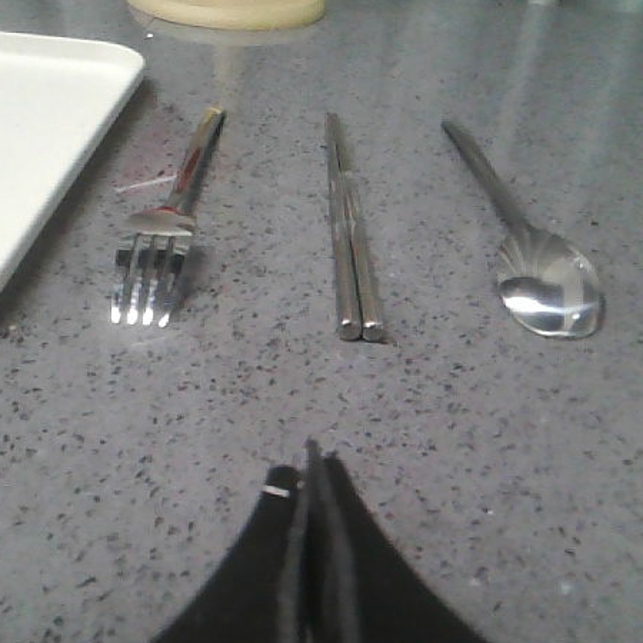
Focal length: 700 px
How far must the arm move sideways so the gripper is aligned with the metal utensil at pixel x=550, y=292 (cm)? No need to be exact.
Probably 8 cm to the right.
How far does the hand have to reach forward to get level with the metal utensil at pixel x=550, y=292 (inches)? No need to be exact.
Still 5 in.
